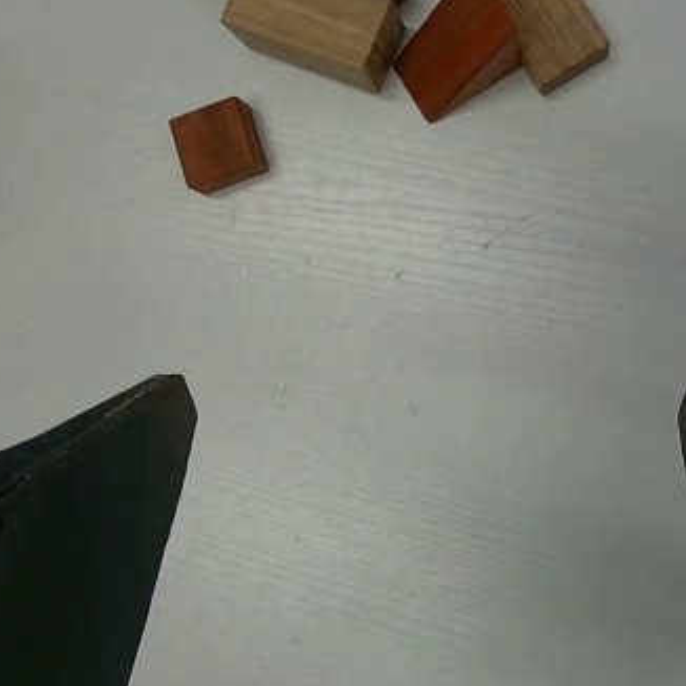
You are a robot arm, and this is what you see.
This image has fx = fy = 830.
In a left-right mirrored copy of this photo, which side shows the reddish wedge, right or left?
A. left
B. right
A

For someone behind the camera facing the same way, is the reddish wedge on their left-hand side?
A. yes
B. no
B

